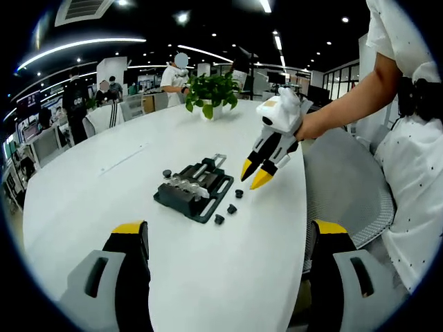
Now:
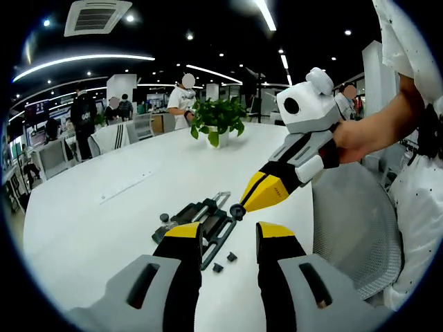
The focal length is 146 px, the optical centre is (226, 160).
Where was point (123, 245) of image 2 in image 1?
[125, 208]
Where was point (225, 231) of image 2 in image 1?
[223, 187]
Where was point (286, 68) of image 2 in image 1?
[280, 49]
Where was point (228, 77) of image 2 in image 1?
[221, 57]
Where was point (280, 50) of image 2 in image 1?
[274, 32]
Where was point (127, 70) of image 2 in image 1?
[117, 53]
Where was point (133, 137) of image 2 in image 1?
[127, 115]
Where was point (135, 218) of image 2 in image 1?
[135, 183]
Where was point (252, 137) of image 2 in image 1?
[244, 112]
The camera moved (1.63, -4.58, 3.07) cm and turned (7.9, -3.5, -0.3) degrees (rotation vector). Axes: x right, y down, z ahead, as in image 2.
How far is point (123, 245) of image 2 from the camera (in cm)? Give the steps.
Same point in image 1: (125, 208)
Lens distortion: too large to triangulate
Estimated depth: about 21.9 cm
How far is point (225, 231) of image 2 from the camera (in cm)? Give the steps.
Same point in image 1: (223, 187)
Lens distortion: too large to triangulate
Estimated depth: about 29.3 cm
